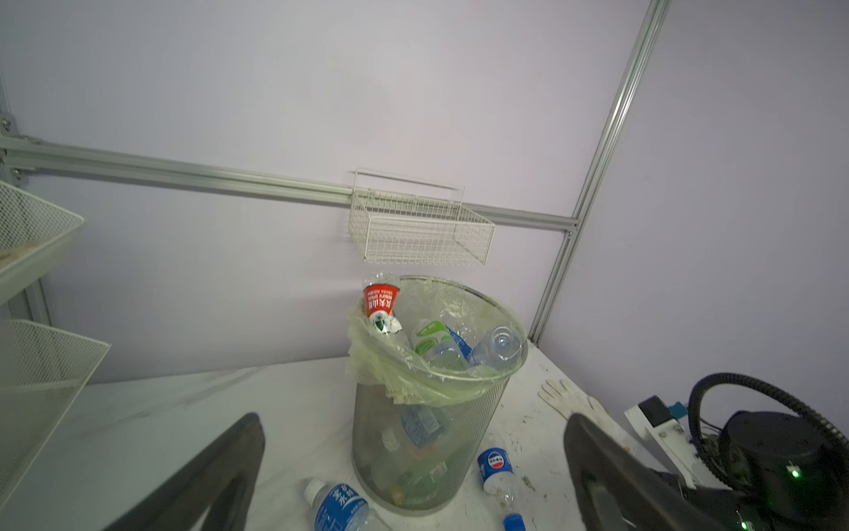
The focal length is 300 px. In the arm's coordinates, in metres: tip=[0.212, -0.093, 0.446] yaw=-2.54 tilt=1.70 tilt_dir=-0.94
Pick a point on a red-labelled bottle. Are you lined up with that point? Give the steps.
Red-labelled bottle: pixel (380, 301)
Spot straight below the gripper: below the image
Offset right in the image ≈ -0.021 m
Offset up in the image ≈ 0.290 m
Image right, in the arm's axes = (cos(yaw), sin(yaw)) = (cos(-2.54), sin(-2.54)) = (-0.824, -0.566)
Image up, in the arm's axes = (-sin(yaw), cos(yaw)) = (0.566, -0.824)
Move = offset right * image right + offset up * image up = -0.021 * (-0.824, -0.566) + 0.290 * (0.566, -0.824) = (0.181, -0.227) m
New position = tip + move = (0.212, -0.093) + (0.181, -0.227) = (0.393, -0.320) m
Distance to move = sqrt(0.181^2 + (-0.227)^2) = 0.290 m
Lined up (within 0.02 m)? 0.290 >= 0.02, so no
